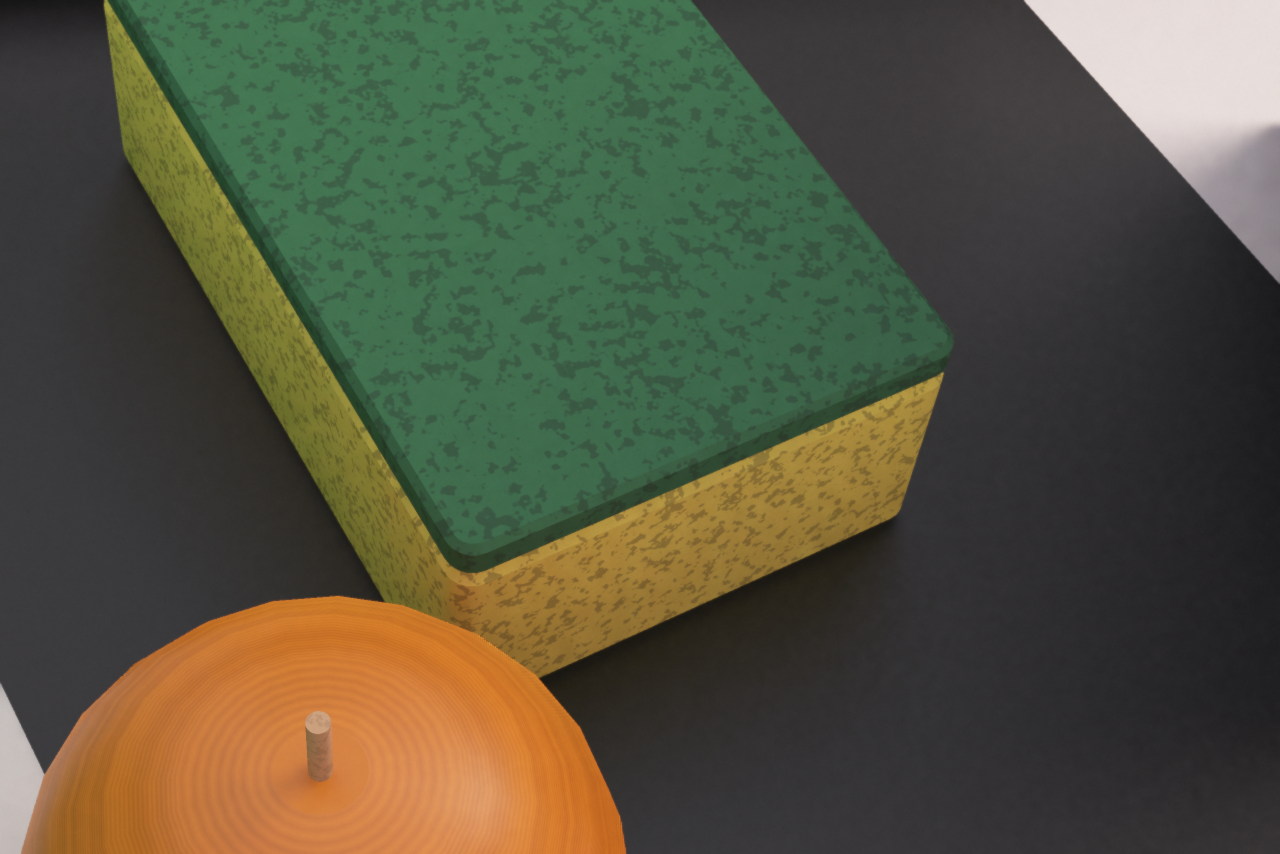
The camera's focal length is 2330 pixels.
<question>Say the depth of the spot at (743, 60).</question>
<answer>38.6 centimetres</answer>
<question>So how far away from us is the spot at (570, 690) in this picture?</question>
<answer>31.5 centimetres</answer>
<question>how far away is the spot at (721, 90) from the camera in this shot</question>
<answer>32.5 centimetres</answer>
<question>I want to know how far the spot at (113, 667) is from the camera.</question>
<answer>31.0 centimetres</answer>
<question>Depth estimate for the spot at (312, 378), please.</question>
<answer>30.7 centimetres</answer>
